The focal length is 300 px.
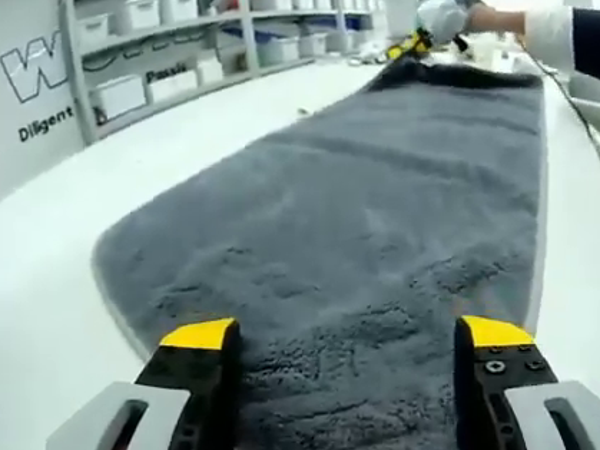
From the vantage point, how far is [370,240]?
0.173 m

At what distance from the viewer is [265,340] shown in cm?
12.9

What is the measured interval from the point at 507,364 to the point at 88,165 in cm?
74.5

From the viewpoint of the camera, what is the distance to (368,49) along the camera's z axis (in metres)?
1.047

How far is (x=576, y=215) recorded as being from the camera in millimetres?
141

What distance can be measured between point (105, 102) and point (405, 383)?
8.046ft

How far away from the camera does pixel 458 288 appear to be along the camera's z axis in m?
0.127

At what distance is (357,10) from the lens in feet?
11.280

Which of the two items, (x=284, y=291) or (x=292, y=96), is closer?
(x=284, y=291)

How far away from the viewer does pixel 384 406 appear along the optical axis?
0.092 m

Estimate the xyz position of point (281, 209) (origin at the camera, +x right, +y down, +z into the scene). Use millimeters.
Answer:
(-14, -11, 221)

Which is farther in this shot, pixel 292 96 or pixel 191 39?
pixel 191 39

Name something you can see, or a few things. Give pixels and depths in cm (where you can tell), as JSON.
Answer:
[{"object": "white table", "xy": [22, 333]}, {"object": "dark grey towel", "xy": [351, 218], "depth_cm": 19.5}]

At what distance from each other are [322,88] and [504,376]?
752mm

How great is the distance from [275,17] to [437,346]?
3976 millimetres

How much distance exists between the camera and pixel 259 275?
16.6 cm

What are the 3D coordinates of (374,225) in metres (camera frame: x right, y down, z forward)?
(0.046, 0.001, 0.184)

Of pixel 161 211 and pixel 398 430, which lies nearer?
pixel 398 430
